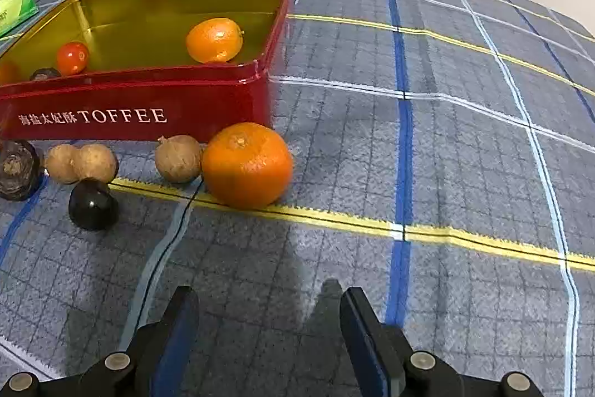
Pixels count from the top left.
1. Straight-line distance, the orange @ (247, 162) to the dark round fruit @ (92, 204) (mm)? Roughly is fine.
77 millimetres
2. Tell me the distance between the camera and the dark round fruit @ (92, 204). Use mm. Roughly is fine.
148 millimetres
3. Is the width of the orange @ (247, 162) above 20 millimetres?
yes
